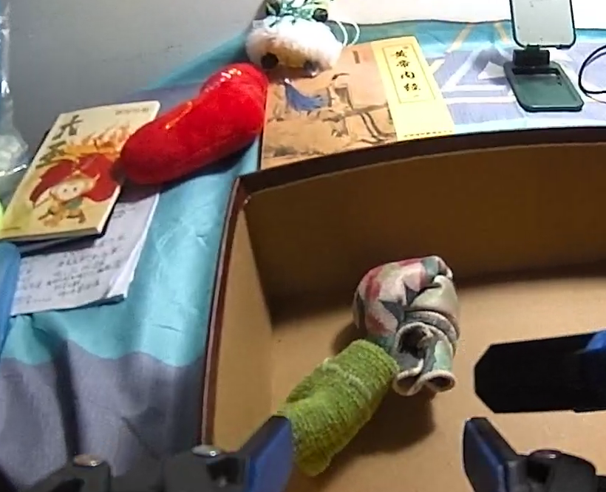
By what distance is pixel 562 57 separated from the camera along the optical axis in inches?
22.68

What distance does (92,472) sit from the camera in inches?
3.54

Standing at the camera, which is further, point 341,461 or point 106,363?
point 106,363

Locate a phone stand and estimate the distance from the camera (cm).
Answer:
(542,41), 50.3 cm

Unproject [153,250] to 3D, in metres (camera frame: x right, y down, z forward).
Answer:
(-0.132, 0.003, 0.471)

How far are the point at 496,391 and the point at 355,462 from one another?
0.599 feet

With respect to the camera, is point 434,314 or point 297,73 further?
point 297,73

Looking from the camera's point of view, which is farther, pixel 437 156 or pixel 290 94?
pixel 290 94

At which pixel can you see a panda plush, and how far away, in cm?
(291, 41), 56.8 cm

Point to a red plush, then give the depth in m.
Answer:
[195, 125], 0.505 m

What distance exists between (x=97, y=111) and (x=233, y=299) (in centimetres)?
44.6

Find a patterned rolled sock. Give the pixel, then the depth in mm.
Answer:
[413, 314], 308 mm

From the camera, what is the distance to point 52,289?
467mm

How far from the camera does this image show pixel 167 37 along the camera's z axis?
0.64 metres

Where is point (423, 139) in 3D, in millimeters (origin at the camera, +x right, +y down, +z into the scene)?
(68, -62, 312)

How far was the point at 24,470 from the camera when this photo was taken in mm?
320

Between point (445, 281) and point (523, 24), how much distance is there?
34.1cm

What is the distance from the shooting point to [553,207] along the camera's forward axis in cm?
33.4

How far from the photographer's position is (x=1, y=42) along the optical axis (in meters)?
0.55

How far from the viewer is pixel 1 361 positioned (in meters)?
0.39

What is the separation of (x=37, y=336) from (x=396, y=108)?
15.36 inches

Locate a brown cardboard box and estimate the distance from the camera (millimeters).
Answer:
(225, 277), 265 millimeters

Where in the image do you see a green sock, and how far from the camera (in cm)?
[343, 402], 26.3 cm
